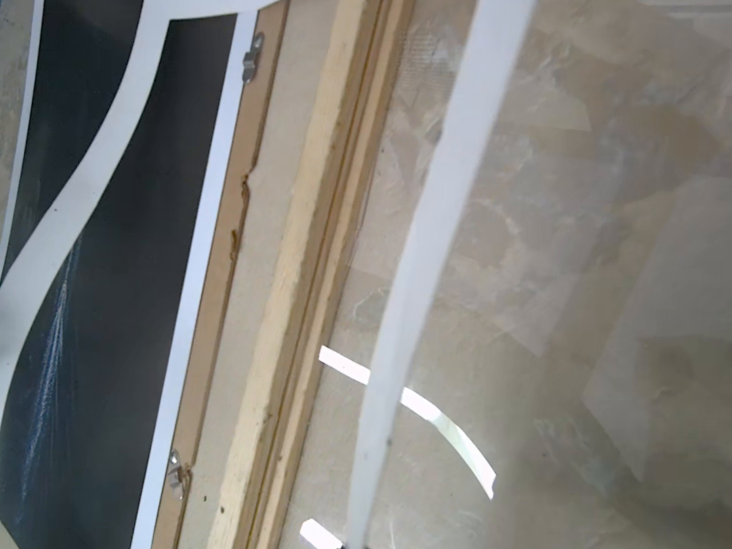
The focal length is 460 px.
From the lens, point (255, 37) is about 230 millimetres away.
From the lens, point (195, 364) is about 221 millimetres away.
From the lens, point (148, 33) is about 291 millimetres away.
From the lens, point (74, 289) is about 303 millimetres away.
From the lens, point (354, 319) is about 175 millimetres away.
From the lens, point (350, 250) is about 180 millimetres away.
